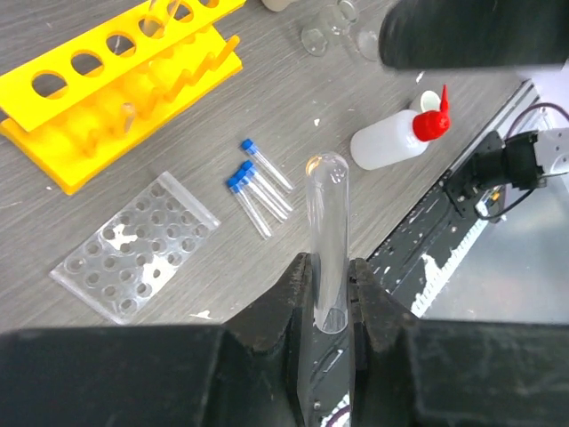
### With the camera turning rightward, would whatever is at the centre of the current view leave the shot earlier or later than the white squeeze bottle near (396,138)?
earlier

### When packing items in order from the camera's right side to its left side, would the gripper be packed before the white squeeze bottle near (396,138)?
no

